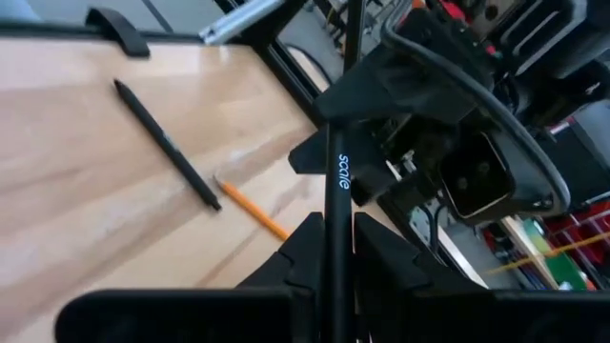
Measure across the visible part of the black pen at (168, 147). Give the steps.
Actual size ≈ 14.5 cm
Endpoints: (114, 80), (219, 210)
Size in the image = √((219 - 114)² + (210 - 80)²) = 167 px
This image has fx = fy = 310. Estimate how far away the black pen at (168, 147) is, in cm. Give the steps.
Distance from the camera = focal length · actual size / size in the image = 310 · 14.5 / 167 = 26.9 cm
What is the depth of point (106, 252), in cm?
19.1
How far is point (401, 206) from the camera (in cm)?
49.9
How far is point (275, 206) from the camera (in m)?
0.328
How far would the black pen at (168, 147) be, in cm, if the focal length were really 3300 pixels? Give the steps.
Distance from the camera = focal length · actual size / size in the image = 3300 · 14.5 / 167 = 286.5 cm
